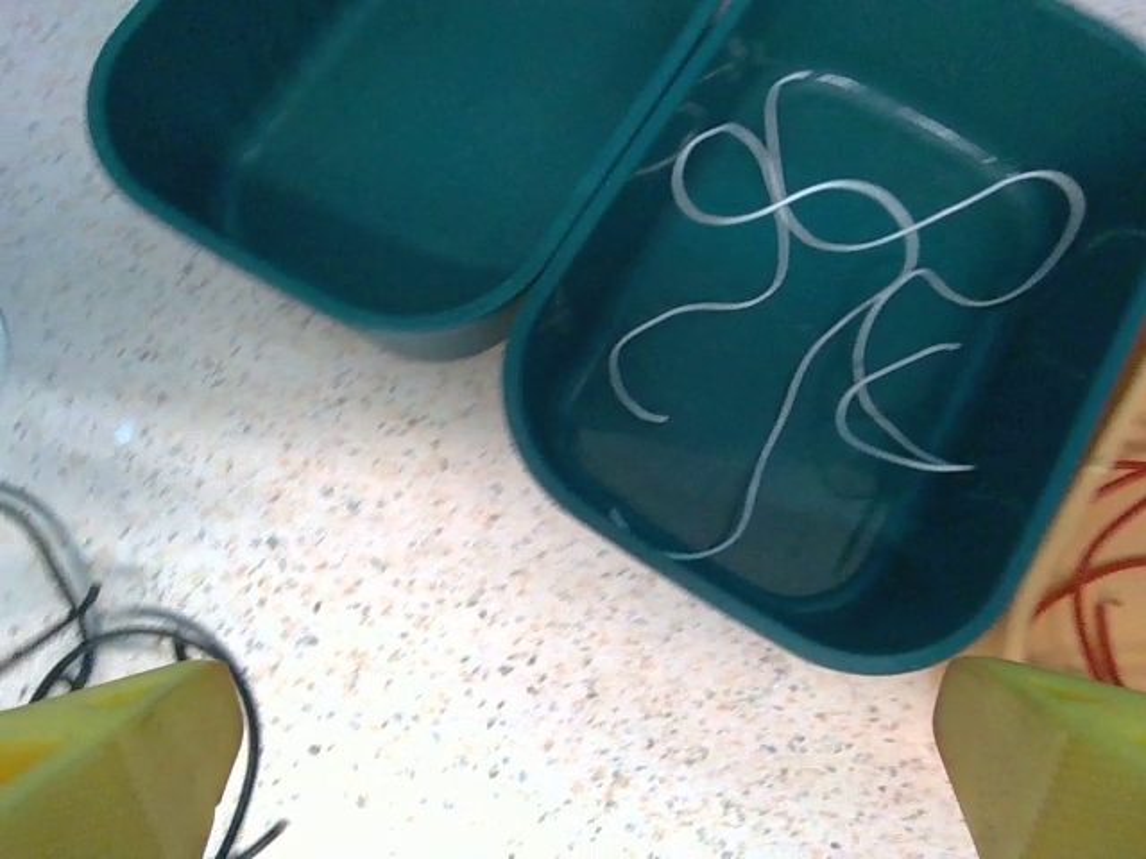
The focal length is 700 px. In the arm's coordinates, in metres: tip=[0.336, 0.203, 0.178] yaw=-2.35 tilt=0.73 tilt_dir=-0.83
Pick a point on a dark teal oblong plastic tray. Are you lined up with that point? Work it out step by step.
Dark teal oblong plastic tray: pixel (872, 564)
Going straight down, the gripper lands at: (564, 657)
Error right in the picture ≈ 0.111 m
Error up in the picture ≈ 0.031 m
Picture right, in the arm's axes = (cos(yaw), sin(yaw)) = (cos(-2.35), sin(-2.35)) = (-0.703, -0.711)
Picture up, in the arm's axes = (-sin(yaw), cos(yaw)) = (0.711, -0.703)
Move = error right × picture right + error up × picture up = 0.111 × (-0.703, -0.711) + 0.031 × (0.711, -0.703) = (-0.056, -0.101) m
New position = tip + move = (0.336, 0.203) + (-0.056, -0.101) = (0.280, 0.102) m
Length of the move = √((-0.056)² + (-0.101)²) = 0.115 m
Lined up (within 0.02 m)? 0.115 ≥ 0.02, so no
